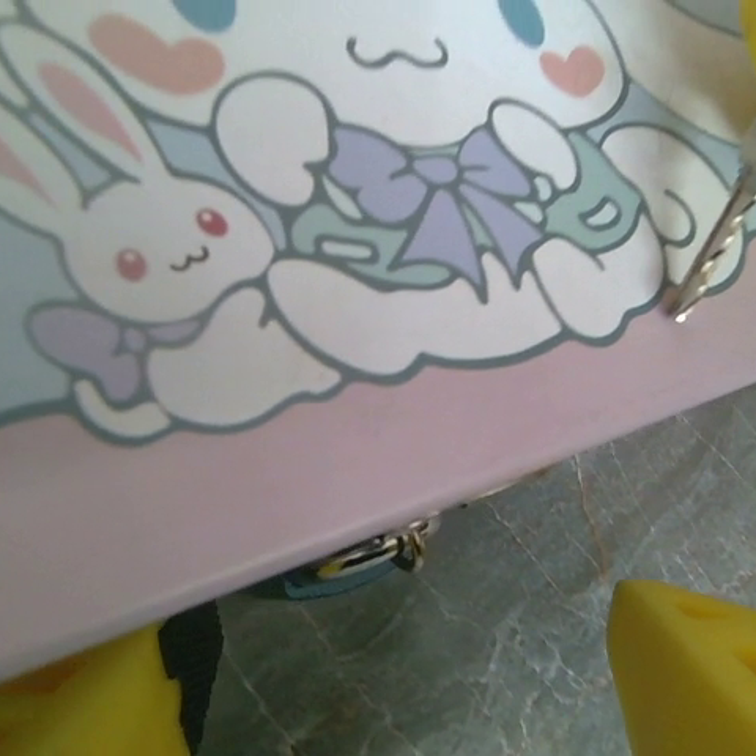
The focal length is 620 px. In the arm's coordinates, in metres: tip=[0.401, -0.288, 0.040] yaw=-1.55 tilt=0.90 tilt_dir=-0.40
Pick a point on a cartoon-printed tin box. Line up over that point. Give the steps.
Cartoon-printed tin box: pixel (381, 416)
Going straight down, the gripper lands at: (351, 607)
Offset right in the picture ≈ -0.020 m (measured in the arm's xy plane; from this camera angle, the point appears right of the landing spot)
Offset up in the picture ≈ 0.018 m
Picture right, in the arm's axes = (cos(yaw), sin(yaw)) = (cos(-1.55), sin(-1.55)) = (0.021, -1.000)
Picture up, in the arm's axes = (-sin(yaw), cos(yaw)) = (1.000, 0.021)
Move = offset right * picture right + offset up * picture up = -0.020 * (0.021, -1.000) + 0.018 * (1.000, 0.021) = (0.018, 0.020) m
Goal = tip + move = (0.401, -0.288) + (0.018, 0.020) = (0.419, -0.268) m
Distance to move = sqrt(0.018^2 + 0.020^2) = 0.027 m
Lined up already (within 0.02 m)? 0.027 >= 0.02, so no
